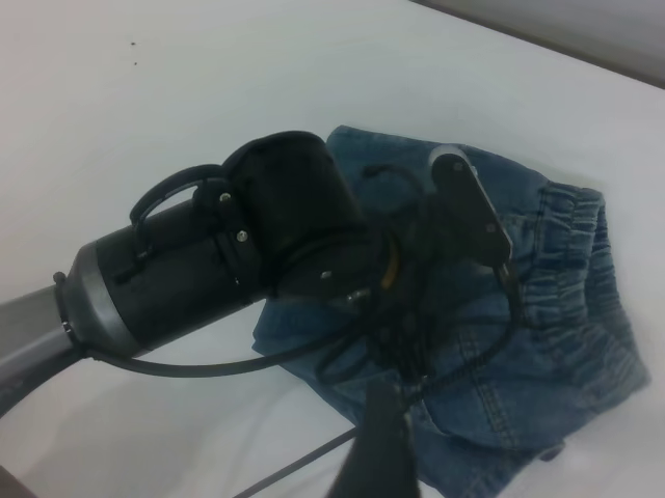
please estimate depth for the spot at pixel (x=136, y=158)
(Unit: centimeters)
68.1 cm

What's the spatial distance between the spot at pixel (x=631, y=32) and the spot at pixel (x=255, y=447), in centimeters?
48.9 cm

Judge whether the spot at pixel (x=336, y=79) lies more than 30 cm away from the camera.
yes

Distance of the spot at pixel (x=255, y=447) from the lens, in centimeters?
56.1 cm

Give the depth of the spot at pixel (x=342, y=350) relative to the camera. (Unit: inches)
21.2 in

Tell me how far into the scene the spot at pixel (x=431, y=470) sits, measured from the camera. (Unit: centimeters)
51.1 cm

